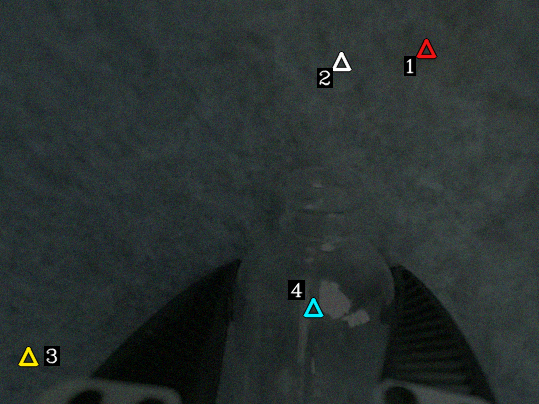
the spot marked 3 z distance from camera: 13 cm.
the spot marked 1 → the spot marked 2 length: 2 cm.
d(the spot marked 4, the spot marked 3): 10 cm.
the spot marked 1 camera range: 10 cm.
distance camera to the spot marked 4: 11 cm.
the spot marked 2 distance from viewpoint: 10 cm.
